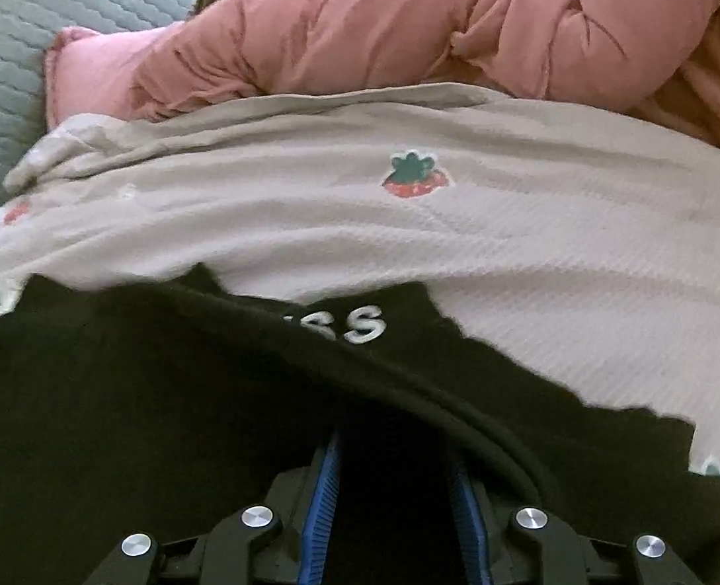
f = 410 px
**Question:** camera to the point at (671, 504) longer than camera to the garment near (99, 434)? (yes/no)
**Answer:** no

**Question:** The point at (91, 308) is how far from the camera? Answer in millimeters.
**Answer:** About 224 millimeters.

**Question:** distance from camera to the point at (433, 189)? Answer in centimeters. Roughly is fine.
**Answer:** Looks like 27 centimeters.

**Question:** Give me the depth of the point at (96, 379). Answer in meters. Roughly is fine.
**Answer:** I'd estimate 0.18 meters.

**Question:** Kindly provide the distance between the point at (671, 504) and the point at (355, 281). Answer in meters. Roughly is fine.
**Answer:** The distance is about 0.18 meters.

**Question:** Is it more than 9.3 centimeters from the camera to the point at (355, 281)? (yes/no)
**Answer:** yes

